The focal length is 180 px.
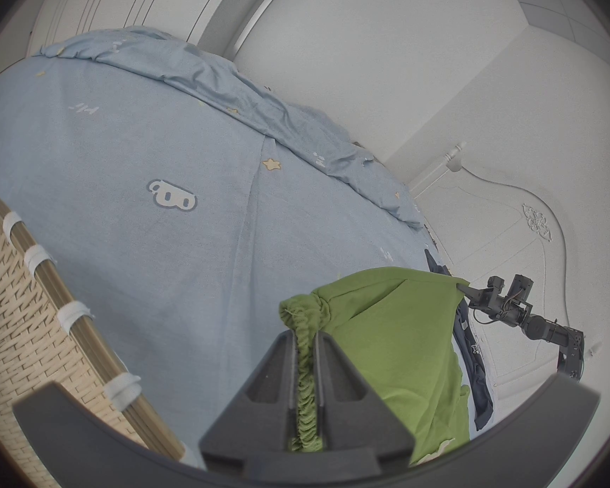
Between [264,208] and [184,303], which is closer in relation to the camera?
[184,303]

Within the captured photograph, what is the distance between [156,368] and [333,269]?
0.21 m

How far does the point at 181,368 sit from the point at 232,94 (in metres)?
0.48

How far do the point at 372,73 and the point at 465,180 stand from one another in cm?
98.2

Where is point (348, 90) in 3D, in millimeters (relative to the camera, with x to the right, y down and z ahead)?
(319, -1119, 1060)

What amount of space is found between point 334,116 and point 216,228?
1461mm

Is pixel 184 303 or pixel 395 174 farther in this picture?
pixel 395 174

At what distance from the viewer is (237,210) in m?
0.19

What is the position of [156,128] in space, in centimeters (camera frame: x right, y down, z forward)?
(-20.1, -15.4, 17.6)

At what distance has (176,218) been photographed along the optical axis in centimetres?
14.2

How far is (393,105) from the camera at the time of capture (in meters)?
1.15

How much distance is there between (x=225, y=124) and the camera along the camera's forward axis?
0.937ft

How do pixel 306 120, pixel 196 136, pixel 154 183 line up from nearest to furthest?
pixel 154 183
pixel 196 136
pixel 306 120

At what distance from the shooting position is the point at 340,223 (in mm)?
327

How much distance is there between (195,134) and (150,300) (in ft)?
0.79

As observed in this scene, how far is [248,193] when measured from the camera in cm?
22.0

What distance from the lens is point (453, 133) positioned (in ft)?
3.27

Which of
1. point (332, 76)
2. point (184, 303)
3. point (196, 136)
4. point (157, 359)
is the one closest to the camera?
point (157, 359)

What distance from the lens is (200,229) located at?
0.501ft

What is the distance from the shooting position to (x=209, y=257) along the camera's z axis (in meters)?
0.14

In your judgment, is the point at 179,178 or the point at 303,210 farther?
the point at 303,210

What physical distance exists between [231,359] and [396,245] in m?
0.48

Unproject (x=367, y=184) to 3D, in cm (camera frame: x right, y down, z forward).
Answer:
(19.1, -18.3, 52.7)
